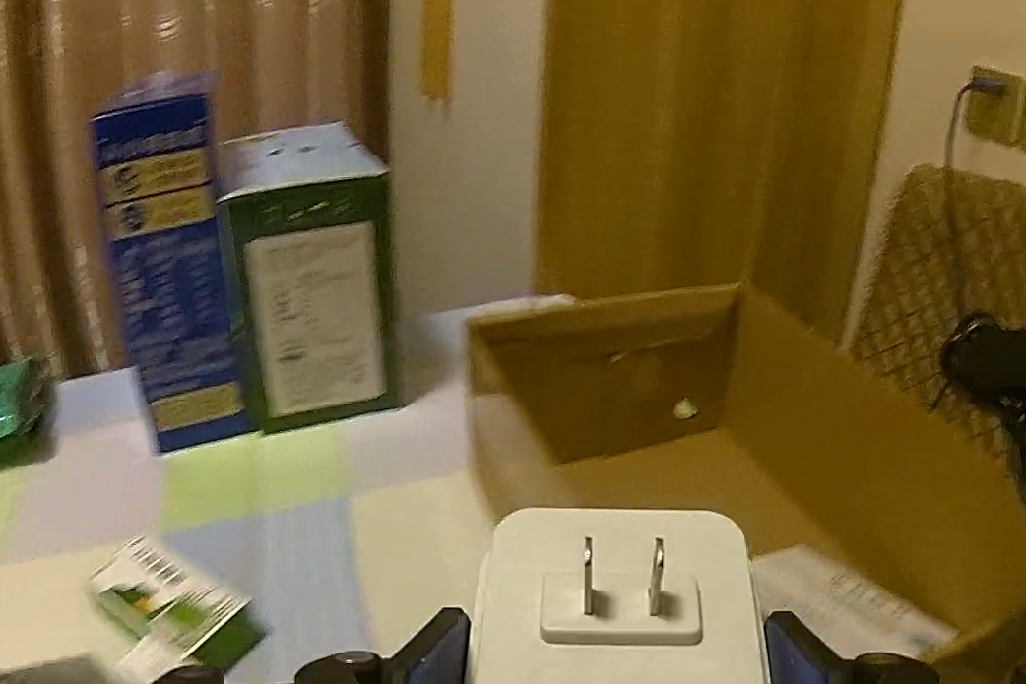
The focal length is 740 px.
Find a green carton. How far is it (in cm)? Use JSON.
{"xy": [312, 272], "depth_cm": 50.4}
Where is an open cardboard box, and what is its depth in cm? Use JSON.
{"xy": [726, 449], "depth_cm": 58.7}
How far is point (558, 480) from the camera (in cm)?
32.5
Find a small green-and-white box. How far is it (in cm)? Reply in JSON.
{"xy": [174, 616], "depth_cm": 35.4}
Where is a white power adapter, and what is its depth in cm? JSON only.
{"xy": [617, 655], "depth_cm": 13.3}
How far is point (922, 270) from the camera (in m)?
0.850
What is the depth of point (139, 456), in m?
0.518
